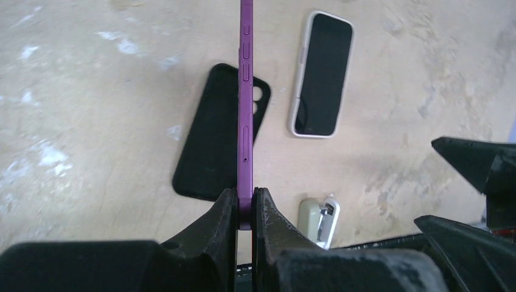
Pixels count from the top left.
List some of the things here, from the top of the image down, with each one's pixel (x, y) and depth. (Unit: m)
white smartphone: [325, 49]; 0.320 m
black phone case: [206, 166]; 0.300 m

